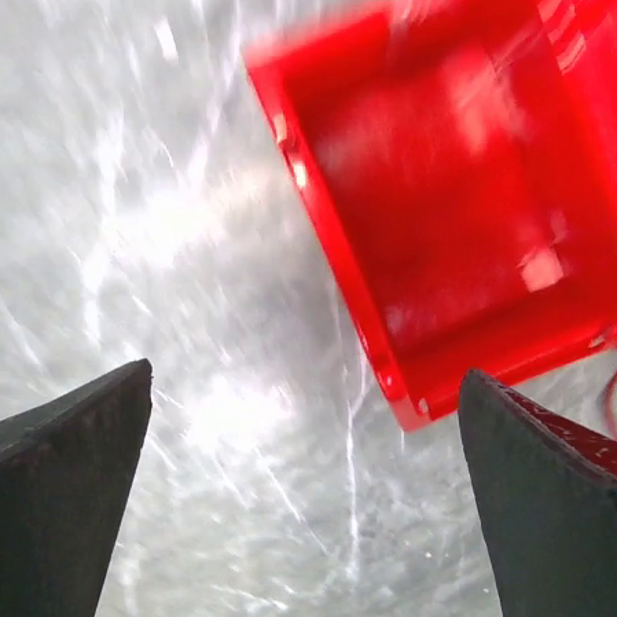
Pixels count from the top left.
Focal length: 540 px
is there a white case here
No
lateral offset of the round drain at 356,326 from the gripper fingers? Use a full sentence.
I don't see a round drain.
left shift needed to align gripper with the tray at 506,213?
No
